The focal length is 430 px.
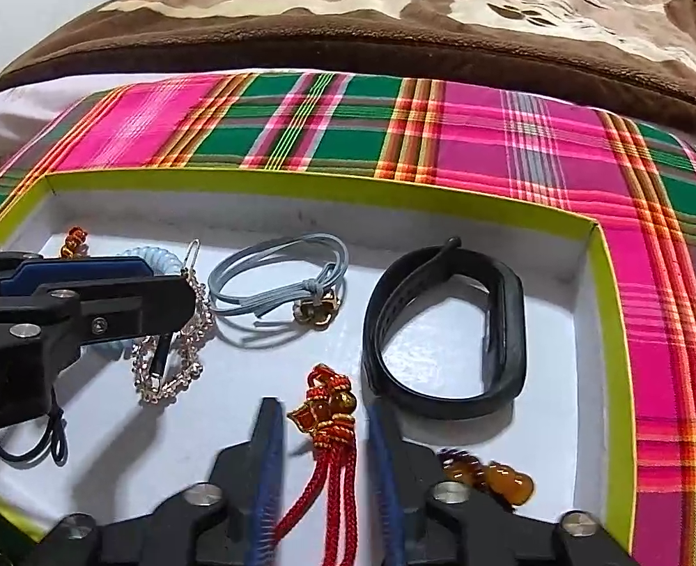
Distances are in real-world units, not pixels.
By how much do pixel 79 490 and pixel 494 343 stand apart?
152 millimetres

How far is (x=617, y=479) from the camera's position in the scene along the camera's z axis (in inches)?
3.51

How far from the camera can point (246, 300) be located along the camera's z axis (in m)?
0.156

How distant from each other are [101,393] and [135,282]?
59mm

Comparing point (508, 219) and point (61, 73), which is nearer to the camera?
point (508, 219)

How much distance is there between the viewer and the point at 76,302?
3.51 inches

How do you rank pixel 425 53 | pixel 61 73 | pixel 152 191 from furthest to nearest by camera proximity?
pixel 61 73 > pixel 425 53 > pixel 152 191

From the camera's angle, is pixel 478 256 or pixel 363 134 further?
pixel 363 134

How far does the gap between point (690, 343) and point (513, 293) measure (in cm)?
9.3

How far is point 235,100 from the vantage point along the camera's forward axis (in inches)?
11.08

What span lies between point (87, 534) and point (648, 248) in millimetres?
233

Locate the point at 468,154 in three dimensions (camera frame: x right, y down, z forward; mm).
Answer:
(67, -71, 223)

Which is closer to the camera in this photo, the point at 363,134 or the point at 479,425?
the point at 479,425

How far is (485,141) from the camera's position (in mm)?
230

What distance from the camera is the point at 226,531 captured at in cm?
6.8

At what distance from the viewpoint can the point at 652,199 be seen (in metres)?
0.191

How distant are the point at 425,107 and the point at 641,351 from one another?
0.623ft

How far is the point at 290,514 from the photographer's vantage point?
11.0cm

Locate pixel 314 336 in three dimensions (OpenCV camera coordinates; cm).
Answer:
(-1.2, 1.9, 15.2)

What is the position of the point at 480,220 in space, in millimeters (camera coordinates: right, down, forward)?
(50, -24, 155)

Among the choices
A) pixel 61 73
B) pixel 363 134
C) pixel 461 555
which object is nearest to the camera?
pixel 461 555

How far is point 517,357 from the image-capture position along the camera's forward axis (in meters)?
0.123

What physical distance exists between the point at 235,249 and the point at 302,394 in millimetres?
74
